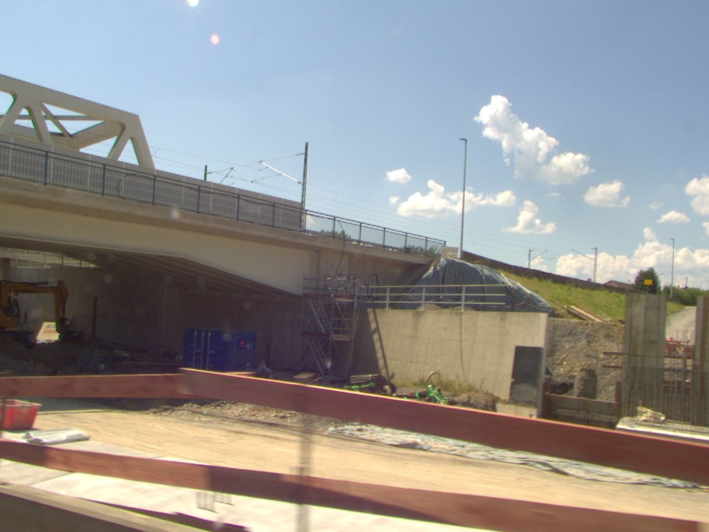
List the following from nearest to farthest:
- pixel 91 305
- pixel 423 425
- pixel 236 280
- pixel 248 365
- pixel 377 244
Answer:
1. pixel 423 425
2. pixel 248 365
3. pixel 236 280
4. pixel 377 244
5. pixel 91 305

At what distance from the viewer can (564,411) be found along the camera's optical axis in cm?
2709

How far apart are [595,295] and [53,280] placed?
49.6 meters

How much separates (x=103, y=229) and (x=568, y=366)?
77.6ft

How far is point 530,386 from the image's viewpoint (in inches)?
1015

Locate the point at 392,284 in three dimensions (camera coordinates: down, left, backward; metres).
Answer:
(1.23, -2.44, -39.92)

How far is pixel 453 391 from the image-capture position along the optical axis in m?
27.3

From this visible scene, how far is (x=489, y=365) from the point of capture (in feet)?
89.8

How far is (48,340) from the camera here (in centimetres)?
4336

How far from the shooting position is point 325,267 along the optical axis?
35.0 metres

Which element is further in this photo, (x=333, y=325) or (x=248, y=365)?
(x=333, y=325)

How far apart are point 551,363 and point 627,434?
30.6 ft

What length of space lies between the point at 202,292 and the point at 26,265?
2106cm

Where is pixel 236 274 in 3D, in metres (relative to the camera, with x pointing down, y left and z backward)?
(0.41, 6.08, -30.42)

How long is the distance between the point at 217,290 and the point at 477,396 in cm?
1848

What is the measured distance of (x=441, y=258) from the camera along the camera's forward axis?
42.7m

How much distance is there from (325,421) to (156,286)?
25360 millimetres

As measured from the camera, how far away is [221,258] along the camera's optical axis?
99.0 ft

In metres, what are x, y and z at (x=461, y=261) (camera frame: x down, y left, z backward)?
(-0.27, -7.38, -42.74)

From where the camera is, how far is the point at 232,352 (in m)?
28.3

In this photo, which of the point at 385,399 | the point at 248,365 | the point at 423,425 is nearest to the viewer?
the point at 423,425

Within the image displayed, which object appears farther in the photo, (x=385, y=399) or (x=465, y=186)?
(x=465, y=186)
